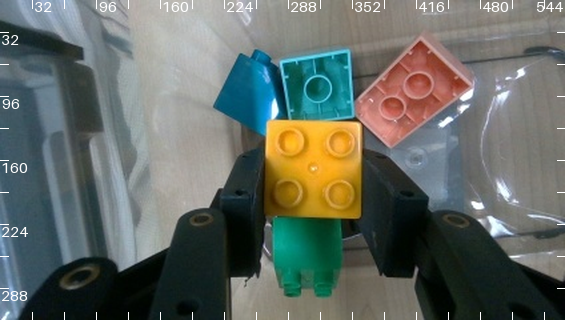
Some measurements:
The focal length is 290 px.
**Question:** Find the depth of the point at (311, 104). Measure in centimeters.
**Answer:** 13.9cm

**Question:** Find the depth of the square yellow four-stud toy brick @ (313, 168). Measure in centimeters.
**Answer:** 9.8cm

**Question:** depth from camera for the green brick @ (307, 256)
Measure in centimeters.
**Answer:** 12.0cm

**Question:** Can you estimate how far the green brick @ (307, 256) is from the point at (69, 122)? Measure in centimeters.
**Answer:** 9.4cm

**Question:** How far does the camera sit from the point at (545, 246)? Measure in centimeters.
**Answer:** 16.3cm

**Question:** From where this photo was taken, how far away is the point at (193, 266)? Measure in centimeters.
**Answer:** 5.6cm

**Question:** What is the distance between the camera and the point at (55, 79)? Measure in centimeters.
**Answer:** 6.3cm

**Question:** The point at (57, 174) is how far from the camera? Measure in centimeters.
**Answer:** 6.9cm

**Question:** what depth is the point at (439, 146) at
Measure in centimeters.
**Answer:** 16.1cm

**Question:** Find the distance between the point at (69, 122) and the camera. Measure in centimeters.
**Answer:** 6.7cm

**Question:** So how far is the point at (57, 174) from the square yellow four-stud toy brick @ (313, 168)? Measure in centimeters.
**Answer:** 7.1cm

